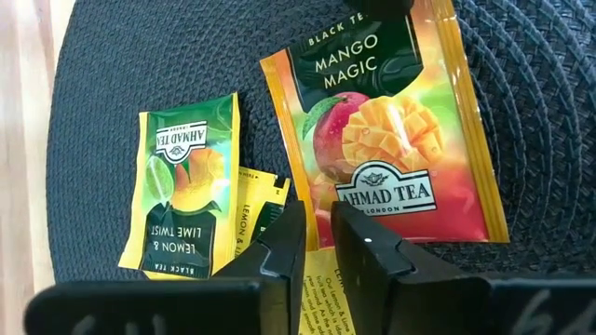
(1) Side offset from my fingertips to the yellow packet near (253, 200) in centimeters? Reply in plain English.
Solution: Roughly 2.8cm to the left for the yellow packet near (253, 200).
(2) Along the approach vector, what's the offset from the TCP to the yellow packet near (253, 200) in centimeters? Reply in plain English.
Solution: 1.6cm in the pointing direction.
